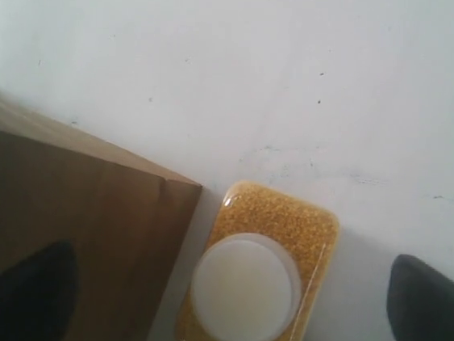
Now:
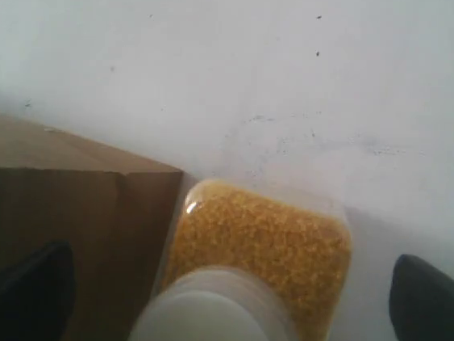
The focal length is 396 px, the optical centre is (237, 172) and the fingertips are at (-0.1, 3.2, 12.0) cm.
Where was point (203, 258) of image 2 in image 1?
[238, 232]
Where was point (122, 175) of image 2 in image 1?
[164, 180]
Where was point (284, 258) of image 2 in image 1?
[293, 234]
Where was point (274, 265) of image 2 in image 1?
[286, 238]
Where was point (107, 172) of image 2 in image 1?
[157, 176]
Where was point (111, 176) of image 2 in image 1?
[158, 179]
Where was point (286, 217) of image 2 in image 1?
[297, 207]
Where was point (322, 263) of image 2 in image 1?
[319, 239]
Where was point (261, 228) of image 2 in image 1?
[279, 213]
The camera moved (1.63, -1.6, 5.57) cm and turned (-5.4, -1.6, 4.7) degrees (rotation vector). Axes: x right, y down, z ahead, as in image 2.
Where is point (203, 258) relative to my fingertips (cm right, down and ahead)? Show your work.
Same point in image 1: (238, 232)
Lens distortion: small
Corrected for the turn = (238, 232) rotated by (5.4, 1.6, -4.7) degrees = (252, 194)
Parallax in y = 194 − 258 = -64 px
Pixels from centre = 194 − 172 = 22 px
Depth = (focal length × move down − pixels from centre × move ahead) ÷ parallax = (396 × (-1.6) − 22 × 5.57) ÷ (-64) = (-633.6 − 122.54) ÷ (-64) = -756.14 ÷ (-64) = 11.8 cm
Right of the camera = (x − centre x) × depth ÷ focal length = (203 − 237) × 11.8 ÷ 396 = -1.0 cm
Down from the camera = (y − centre y) × depth ÷ focal length = (258 − 172) × 11.8 ÷ 396 = 2.6 cm
From the fingertips = (right, down, depth) − fingertips = (-1.0, 2.6, 11.8) − (-0.1, 3.2, 12.0) = (-0.9, -0.6, -0.2) cm
Would closing now pinch that exact spot? yes
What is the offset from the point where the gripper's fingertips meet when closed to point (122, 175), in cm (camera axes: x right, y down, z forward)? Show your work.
Same point in image 1: (164, 180)
Lens distortion: small
Corrected for the turn = (164, 180) rotated by (5.4, 1.6, -4.7) degrees = (175, 148)
Parallax in x = 175 − 122 = 53 px
Pixels from centre = 175 − 237 = -62 px
Depth = (focal length × move right − pixels from centre × move ahead) ÷ parallax = (396 × 1.63 − (-62) × 5.57) ÷ 53 = (645.48 − (-345.34)) ÷ 53 = 990.82 ÷ 53 = 18.7 cm
Right of the camera = (x − centre x) × depth ÷ focal length = (122 − 237) × 18.7 ÷ 396 = -5.4 cm
Down from the camera = (y − centre y) × depth ÷ focal length = (175 − 172) × 18.7 ÷ 396 = 0.1 cm
From the fingertips = (right, down, depth) − fingertips = (-5.4, 0.1, 18.7) − (-0.1, 3.2, 12.0) = (-5.3, -3.1, 6.7) cm
Would closing now pinch that exact spot? no
